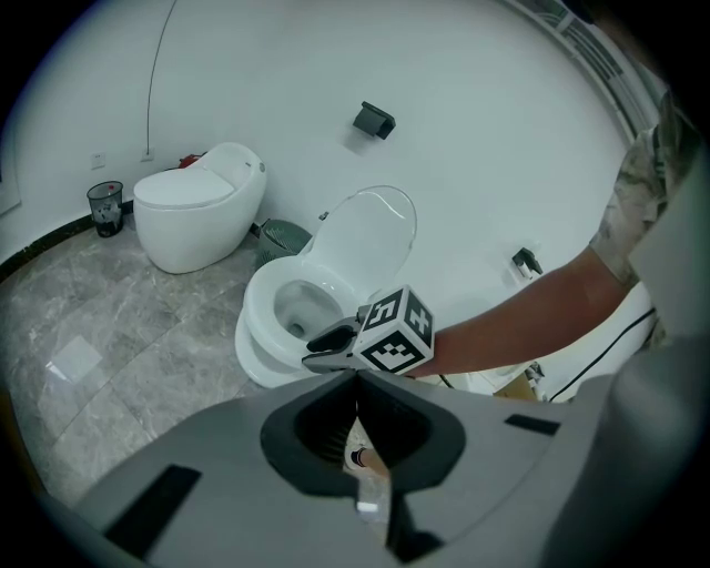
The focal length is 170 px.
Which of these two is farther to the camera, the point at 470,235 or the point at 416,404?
the point at 470,235

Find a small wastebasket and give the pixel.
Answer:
(104, 209)

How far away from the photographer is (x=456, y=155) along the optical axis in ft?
2.13

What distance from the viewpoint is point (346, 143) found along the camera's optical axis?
2.503 ft

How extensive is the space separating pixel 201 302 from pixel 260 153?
102.9 centimetres

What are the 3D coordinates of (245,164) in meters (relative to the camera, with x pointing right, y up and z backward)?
(-0.546, 0.602, -0.640)

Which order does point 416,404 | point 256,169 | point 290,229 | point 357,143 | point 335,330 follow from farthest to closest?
point 290,229 > point 357,143 > point 256,169 > point 335,330 > point 416,404

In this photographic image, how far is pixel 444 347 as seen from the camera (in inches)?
7.99

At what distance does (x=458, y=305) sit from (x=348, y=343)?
1.03 metres

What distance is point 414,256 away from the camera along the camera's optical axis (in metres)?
0.96

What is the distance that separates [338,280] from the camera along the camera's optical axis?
2.240 feet

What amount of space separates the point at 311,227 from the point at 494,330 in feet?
3.56

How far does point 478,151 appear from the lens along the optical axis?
23.54 inches

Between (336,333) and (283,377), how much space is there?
0.20m

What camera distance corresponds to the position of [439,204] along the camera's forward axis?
789 millimetres

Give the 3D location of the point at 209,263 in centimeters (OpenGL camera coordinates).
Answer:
(-83.4, 12.3, -77.4)

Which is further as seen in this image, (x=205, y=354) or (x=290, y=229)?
(x=290, y=229)

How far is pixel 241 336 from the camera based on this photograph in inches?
13.80
